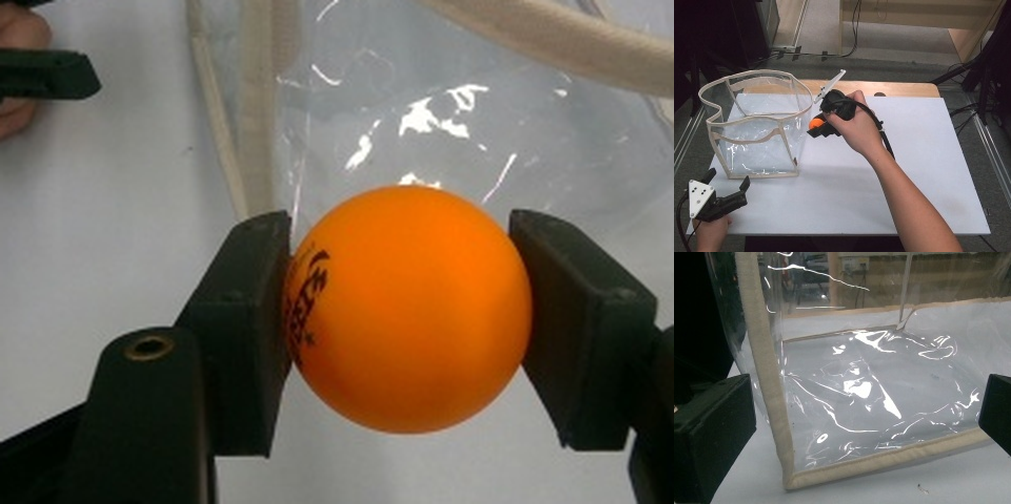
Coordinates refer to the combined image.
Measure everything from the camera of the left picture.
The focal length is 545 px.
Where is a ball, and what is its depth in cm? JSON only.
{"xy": [408, 308], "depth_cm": 8.3}
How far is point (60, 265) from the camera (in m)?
0.307
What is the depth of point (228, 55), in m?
0.351
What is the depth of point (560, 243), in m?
0.092
